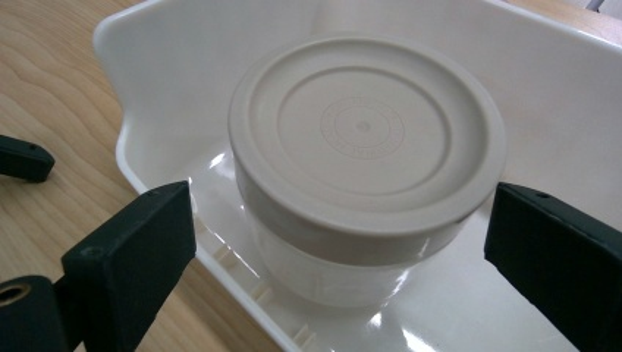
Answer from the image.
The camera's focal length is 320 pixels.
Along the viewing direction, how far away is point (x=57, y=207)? 17.3 cm.
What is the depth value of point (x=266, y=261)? 15.3 cm.
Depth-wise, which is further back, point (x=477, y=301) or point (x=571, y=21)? Point (x=571, y=21).
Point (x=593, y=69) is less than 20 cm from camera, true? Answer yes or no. Yes.
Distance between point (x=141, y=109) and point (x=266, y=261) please 8.9 cm.
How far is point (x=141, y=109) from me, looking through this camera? 13.8 cm.
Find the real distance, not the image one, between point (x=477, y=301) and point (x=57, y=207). 22.1 cm.
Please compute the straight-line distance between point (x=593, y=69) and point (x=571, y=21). 24.9 cm.
